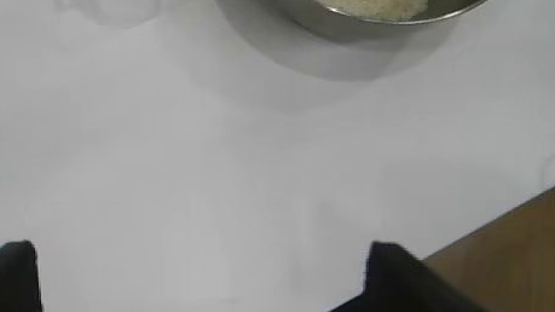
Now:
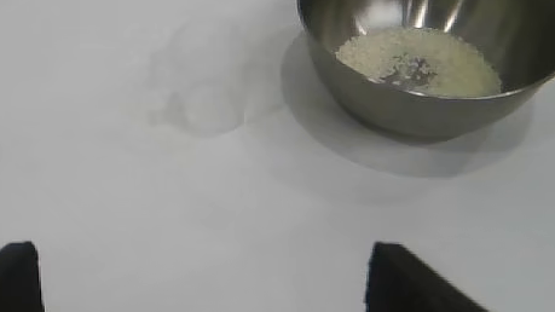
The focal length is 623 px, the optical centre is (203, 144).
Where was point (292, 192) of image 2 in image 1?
[211, 99]
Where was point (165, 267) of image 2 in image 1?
[78, 185]
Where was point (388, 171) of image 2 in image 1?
[311, 73]
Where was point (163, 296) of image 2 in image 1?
[78, 217]
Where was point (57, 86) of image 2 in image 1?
out of view
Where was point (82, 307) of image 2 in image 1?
out of view
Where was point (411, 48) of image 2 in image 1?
out of view
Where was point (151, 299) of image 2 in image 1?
[66, 220]
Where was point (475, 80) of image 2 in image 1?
out of view
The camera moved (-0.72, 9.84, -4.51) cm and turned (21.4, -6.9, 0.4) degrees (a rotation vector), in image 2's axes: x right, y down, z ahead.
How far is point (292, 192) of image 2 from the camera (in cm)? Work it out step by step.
Same point in image 1: (211, 99)
Lens distortion: small
With the camera's turn undone = (211, 99) rotated by (-21.4, 6.9, -0.4) degrees = (290, 338)
Shift in y = 338 − 192 = 146 px
Pixels from centre = 338 − 144 = 194 px
Depth = (focal length × move down − pixels from centre × move ahead) / shift = (623 × 9.84 − 194 × (-4.51)) / 146 = (6130.32 − (-874.94)) / 146 = 7005.26 / 146 = 48.0 cm
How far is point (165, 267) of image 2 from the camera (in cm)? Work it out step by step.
Same point in image 1: (78, 185)
Lens distortion: small
With the camera's turn undone = (78, 185) rotated by (-21.4, 6.9, -0.4) degrees = (148, 435)
Shift in y = 435 − 267 = 168 px
Pixels from centre = 435 − 144 = 291 px
Depth = (focal length × move down − pixels from centre × move ahead) / shift = (623 × 9.84 − 291 × (-4.51)) / 168 = (6130.32 − (-1312.41)) / 168 = 7442.73 / 168 = 44.3 cm
